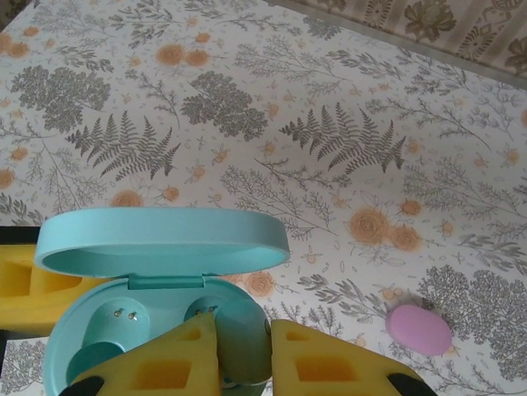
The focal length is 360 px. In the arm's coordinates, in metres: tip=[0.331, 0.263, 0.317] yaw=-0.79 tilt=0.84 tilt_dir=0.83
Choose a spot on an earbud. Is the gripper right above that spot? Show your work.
Earbud: pixel (242, 325)
Where the gripper would land: (244, 335)
Offset right in the image ~ 0.000 m
Offset up in the image ~ 0.001 m
Image right, in the arm's axes = (cos(yaw), sin(yaw)) = (cos(-0.79), sin(-0.79)) = (0.704, -0.710)
Image up, in the arm's axes = (-sin(yaw), cos(yaw)) = (0.710, 0.704)
Move = offset right * image right + offset up * image up = 0.000 * (0.704, -0.710) + 0.001 * (0.710, 0.704) = (0.001, 0.001) m
New position = tip + move = (0.331, 0.263) + (0.001, 0.001) = (0.332, 0.264) m
Length of the move = sqrt(0.001**2 + 0.001**2) = 0.001 m
Lined up (within 0.02 m)? 0.001 < 0.02, so yes
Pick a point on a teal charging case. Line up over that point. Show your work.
Teal charging case: pixel (166, 257)
Where the gripper would land: (244, 335)
Offset right in the image ~ -0.022 m
Offset up in the image ~ 0.020 m
Image right, in the arm's axes = (cos(yaw), sin(yaw)) = (cos(-0.79), sin(-0.79)) = (0.704, -0.710)
Image up, in the arm's axes = (-sin(yaw), cos(yaw)) = (0.710, 0.704)
Move = offset right * image right + offset up * image up = -0.022 * (0.704, -0.710) + 0.020 * (0.710, 0.704) = (-0.001, 0.030) m
New position = tip + move = (0.331, 0.263) + (-0.001, 0.030) = (0.330, 0.293) m
Length of the move = sqrt((-0.001)**2 + 0.030**2) = 0.030 m
Already lined up (within 0.02 m)? 0.030 >= 0.02, so no
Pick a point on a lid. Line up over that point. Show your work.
Lid: pixel (105, 242)
Where the gripper would land: (244, 335)
Offset right in the image ~ -0.024 m
Offset up in the image ~ 0.015 m
Image right, in the arm's axes = (cos(yaw), sin(yaw)) = (cos(-0.79), sin(-0.79)) = (0.704, -0.710)
Image up, in the arm's axes = (-sin(yaw), cos(yaw)) = (0.710, 0.704)
Move = offset right * image right + offset up * image up = -0.024 * (0.704, -0.710) + 0.015 * (0.710, 0.704) = (-0.006, 0.028) m
New position = tip + move = (0.331, 0.263) + (-0.006, 0.028) = (0.325, 0.291) m
Length of the move = sqrt((-0.006)**2 + 0.028**2) = 0.029 m
Already lined up (within 0.02 m)? 0.029 >= 0.02, so no
